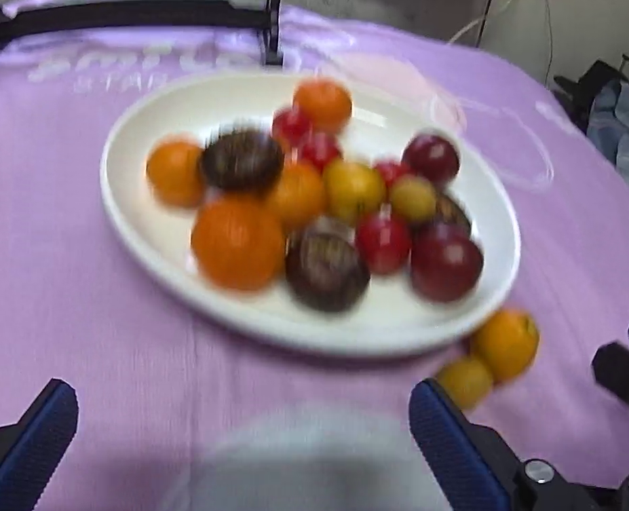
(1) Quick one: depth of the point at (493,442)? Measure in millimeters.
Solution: 84 mm
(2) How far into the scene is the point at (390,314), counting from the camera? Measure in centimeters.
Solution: 20.8 cm
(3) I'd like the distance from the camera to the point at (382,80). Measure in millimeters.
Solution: 410 mm
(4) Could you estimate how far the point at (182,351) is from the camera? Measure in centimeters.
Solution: 17.6 cm
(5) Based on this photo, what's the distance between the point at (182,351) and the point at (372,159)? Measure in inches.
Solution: 7.9 in
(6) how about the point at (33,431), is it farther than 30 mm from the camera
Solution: yes
